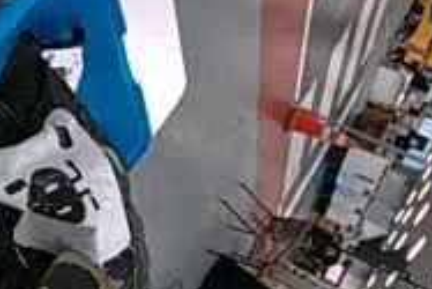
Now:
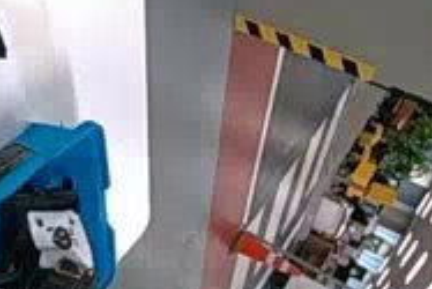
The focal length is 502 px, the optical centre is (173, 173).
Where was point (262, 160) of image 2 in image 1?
[310, 31]
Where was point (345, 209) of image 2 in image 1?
[403, 76]
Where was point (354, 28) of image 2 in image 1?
out of view
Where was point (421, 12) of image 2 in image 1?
out of view
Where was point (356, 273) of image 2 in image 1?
[417, 144]
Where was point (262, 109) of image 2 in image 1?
out of view
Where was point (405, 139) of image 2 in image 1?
out of view
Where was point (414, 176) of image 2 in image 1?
out of view
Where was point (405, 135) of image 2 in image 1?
out of view
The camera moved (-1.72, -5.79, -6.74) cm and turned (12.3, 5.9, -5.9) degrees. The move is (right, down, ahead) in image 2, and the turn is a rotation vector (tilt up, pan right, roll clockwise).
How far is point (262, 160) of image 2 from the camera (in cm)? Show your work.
In image 1: (310, 31)
Lens distortion: small
Corrected for the turn = (310, 31) rotated by (-12.3, -5.9, 5.9) degrees = (260, 155)
Shift in y = 155 - 160 = -5 px, too small to triangulate
Estimated depth: about 472.4 cm
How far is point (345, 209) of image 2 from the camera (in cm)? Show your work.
In image 1: (403, 76)
Lens distortion: small
Corrected for the turn = (403, 76) rotated by (-12.3, -5.9, 5.9) degrees = (343, 207)
Shift in x = 343 - 345 = -2 px, too small to triangulate
Estimated depth: about 959.8 cm
